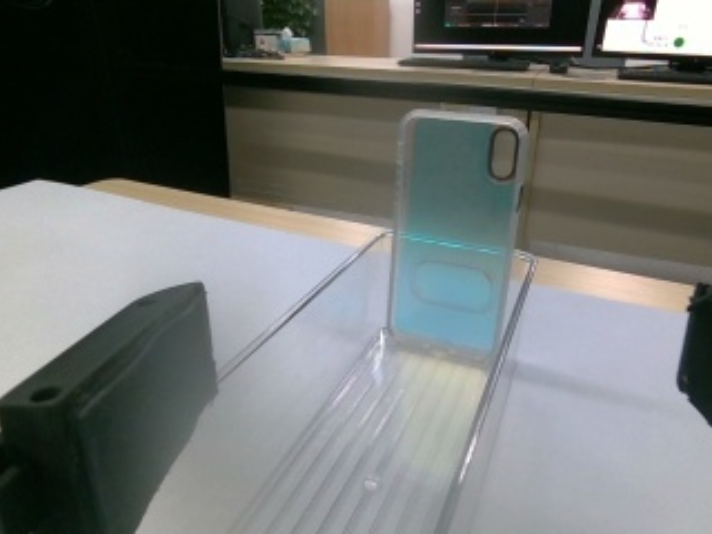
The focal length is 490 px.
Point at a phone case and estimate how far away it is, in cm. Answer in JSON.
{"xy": [461, 239], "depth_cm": 29.1}
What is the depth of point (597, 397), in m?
0.28
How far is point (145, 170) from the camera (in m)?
1.20
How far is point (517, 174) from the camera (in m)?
0.27
